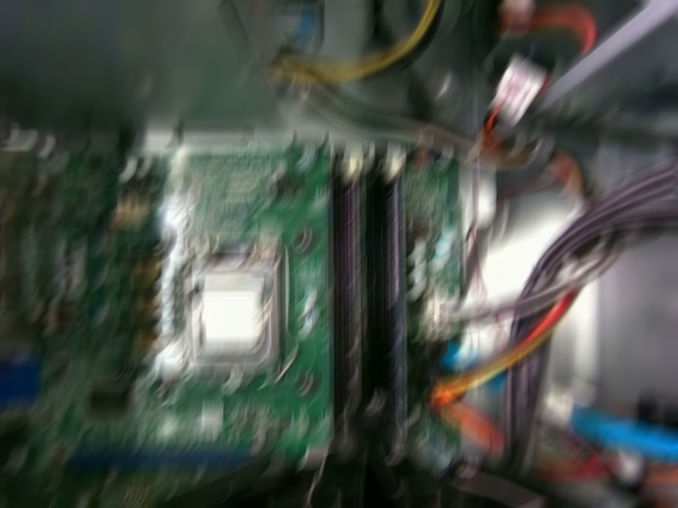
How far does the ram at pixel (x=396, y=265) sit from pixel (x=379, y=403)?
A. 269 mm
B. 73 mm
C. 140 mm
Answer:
B
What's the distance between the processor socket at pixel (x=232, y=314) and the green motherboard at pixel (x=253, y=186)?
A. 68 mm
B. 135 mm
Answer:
A
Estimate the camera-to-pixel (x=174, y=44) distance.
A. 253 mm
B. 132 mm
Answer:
B
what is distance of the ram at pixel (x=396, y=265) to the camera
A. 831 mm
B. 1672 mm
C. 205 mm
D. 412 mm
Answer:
C
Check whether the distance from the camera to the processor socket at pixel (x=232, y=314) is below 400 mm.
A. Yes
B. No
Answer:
A
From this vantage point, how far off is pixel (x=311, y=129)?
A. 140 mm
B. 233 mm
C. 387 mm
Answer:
B
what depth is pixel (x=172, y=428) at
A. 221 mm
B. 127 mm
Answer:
A
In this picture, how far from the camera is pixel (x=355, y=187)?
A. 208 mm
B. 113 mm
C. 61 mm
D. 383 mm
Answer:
A
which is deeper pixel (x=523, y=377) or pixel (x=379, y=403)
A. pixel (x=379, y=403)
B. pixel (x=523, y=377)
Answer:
A
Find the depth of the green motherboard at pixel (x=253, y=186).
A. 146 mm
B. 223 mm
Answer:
B
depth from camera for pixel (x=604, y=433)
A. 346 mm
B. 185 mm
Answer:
B
